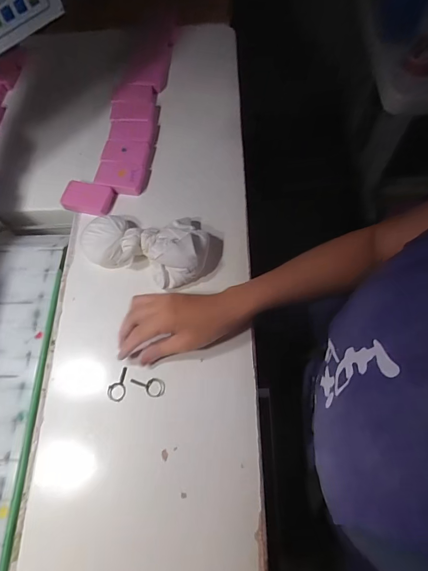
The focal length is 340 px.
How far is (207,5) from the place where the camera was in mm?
838

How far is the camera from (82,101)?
24.00 inches

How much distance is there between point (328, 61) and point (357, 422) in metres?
1.014

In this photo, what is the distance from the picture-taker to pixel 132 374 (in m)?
0.416

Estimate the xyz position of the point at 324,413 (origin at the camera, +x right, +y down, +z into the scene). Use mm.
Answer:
(107, 125, 332)

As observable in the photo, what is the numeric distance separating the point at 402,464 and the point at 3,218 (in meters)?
0.592

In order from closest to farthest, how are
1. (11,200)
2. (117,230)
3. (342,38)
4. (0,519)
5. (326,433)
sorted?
1. (326,433)
2. (0,519)
3. (117,230)
4. (11,200)
5. (342,38)

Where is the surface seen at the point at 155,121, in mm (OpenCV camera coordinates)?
(-99, -277, 576)

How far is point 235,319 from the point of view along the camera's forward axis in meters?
0.401

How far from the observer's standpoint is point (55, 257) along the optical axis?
0.480 metres

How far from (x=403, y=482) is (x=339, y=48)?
1.063 metres

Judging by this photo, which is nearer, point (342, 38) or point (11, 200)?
point (11, 200)

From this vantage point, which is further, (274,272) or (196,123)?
(196,123)

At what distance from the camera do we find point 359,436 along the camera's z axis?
10.76 inches

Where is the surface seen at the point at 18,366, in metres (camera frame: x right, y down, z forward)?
(-0.239, 0.099, 0.417)

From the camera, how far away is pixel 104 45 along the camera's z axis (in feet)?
2.100

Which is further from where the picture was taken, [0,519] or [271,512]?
[271,512]

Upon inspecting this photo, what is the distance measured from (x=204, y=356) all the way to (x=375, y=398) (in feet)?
0.661

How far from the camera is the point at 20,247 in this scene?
1.622ft

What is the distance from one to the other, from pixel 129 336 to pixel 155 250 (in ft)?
0.369

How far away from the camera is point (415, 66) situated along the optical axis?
541 mm

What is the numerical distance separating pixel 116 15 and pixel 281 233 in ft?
2.602

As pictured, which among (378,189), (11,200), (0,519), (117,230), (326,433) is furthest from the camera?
(378,189)
